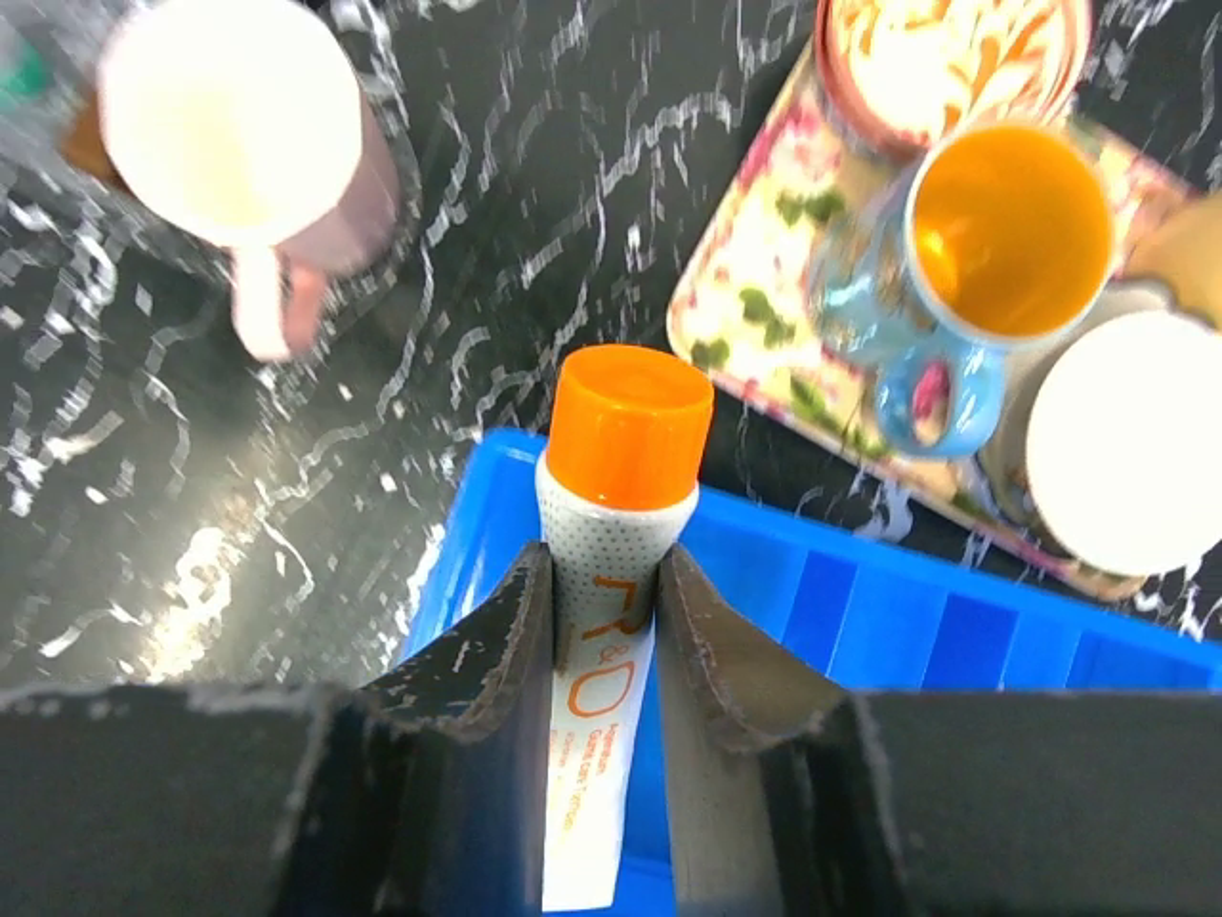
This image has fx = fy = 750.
Is the orange cap small enough across to fit a 10 mm opening? Return a boolean. Answer: False
